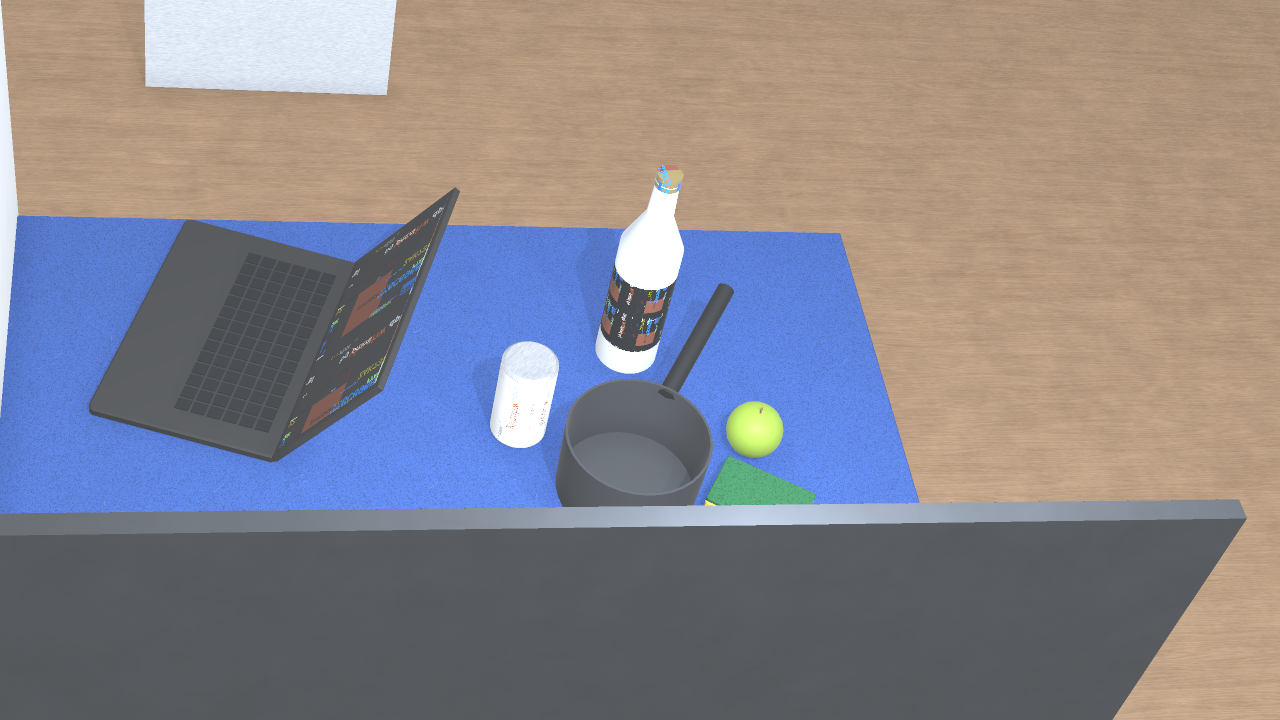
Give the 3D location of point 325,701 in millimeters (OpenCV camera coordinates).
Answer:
(-265, 288, 1653)

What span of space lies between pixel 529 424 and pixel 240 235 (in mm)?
464

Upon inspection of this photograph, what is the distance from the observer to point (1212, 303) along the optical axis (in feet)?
12.41

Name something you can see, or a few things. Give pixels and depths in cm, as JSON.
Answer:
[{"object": "laptop", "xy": [266, 336], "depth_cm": 232.6}, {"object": "can", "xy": [524, 394], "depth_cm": 222.1}]

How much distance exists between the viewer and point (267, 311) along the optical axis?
7.719ft

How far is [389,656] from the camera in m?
1.61

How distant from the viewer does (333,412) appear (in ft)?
7.04

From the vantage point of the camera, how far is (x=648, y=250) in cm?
226.0

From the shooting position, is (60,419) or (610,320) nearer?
(60,419)

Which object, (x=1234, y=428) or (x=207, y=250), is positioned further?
(x=1234, y=428)

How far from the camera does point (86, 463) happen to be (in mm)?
2175

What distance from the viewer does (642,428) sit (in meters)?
2.33

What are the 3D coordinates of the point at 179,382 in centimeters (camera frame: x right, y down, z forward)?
(-53.1, 2.6, 225.9)

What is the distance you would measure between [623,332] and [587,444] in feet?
0.47

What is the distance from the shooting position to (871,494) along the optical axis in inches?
92.33

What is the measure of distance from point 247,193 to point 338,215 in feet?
0.55

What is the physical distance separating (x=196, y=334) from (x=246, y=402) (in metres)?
0.12

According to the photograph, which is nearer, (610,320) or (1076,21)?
(610,320)
